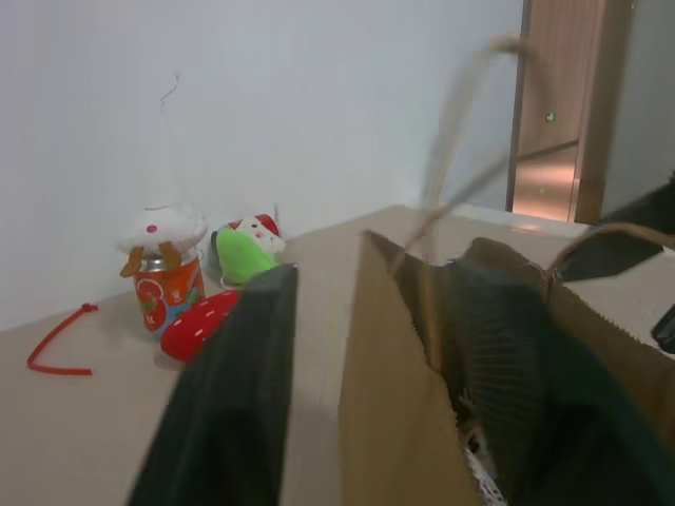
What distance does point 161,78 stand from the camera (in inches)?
19.40

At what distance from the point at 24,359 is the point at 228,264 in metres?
0.216

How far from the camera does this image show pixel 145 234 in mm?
373

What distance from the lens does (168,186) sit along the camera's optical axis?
0.517 meters

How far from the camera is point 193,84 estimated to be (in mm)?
520

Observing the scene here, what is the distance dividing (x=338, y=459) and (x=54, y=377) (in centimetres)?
26.9

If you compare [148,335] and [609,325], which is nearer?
[609,325]

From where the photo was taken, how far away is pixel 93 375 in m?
0.359

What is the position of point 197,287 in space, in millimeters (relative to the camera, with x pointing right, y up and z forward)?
(-135, -30, 402)

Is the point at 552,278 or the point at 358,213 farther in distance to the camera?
the point at 358,213

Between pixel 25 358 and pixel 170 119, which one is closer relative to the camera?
pixel 25 358

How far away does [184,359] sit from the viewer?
352 mm

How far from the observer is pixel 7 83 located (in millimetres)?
399

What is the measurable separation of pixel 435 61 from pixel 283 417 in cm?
88.5

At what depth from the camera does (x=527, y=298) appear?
0.271 feet

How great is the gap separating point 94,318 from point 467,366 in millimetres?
468

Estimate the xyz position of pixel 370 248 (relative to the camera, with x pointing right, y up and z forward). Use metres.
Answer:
(0.015, 0.004, 0.190)

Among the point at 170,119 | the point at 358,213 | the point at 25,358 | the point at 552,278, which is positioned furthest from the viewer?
the point at 358,213

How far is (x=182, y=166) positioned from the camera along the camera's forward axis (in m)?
0.526

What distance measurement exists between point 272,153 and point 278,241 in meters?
0.167

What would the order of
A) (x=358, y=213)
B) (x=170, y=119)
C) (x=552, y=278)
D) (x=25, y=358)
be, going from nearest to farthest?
(x=552, y=278)
(x=25, y=358)
(x=170, y=119)
(x=358, y=213)

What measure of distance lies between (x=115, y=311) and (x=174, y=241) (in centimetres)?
15.3

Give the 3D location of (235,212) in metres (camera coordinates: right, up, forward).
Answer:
(-0.144, 0.062, 0.589)
